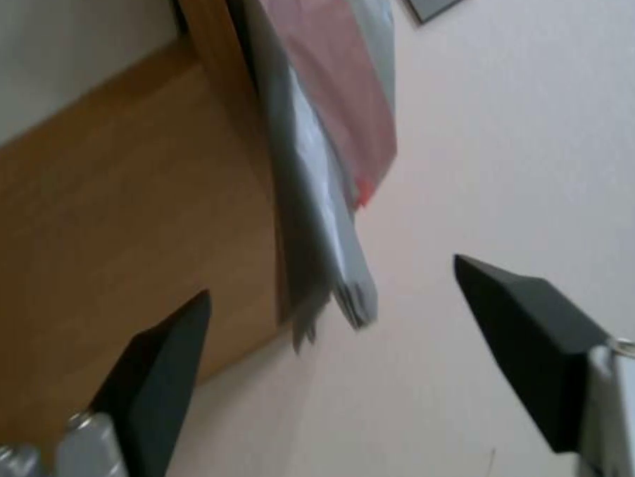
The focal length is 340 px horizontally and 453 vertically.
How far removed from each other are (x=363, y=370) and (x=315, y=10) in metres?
0.326

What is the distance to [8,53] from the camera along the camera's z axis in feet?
0.361

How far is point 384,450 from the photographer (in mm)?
360

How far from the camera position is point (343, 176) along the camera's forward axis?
0.117 m

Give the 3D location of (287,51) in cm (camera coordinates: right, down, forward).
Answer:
(-0.9, -4.1, 9.9)

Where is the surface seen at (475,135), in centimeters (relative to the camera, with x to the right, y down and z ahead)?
(19.8, -9.7, 43.2)

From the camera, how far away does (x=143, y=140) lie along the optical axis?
12.0 centimetres

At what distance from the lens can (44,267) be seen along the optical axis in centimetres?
14.5

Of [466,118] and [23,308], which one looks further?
[466,118]

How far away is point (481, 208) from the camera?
409 mm

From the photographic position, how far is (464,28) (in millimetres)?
472

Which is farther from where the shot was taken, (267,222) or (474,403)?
(474,403)

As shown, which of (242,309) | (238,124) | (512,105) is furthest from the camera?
(512,105)

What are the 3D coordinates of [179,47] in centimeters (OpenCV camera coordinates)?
(-4.4, -4.5, 10.6)

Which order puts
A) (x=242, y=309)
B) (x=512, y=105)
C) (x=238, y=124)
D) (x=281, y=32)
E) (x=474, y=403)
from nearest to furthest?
(x=281, y=32) < (x=238, y=124) < (x=242, y=309) < (x=474, y=403) < (x=512, y=105)

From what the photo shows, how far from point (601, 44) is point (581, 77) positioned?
0.046 m

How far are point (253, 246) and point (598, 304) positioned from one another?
0.376 metres

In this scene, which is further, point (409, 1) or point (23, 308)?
point (409, 1)

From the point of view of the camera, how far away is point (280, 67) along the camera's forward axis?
0.332 ft

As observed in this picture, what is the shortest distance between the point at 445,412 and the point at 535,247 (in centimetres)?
17.3

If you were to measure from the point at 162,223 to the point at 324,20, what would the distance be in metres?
0.102

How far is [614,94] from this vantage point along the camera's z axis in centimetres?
42.1

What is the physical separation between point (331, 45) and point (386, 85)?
0.027 m
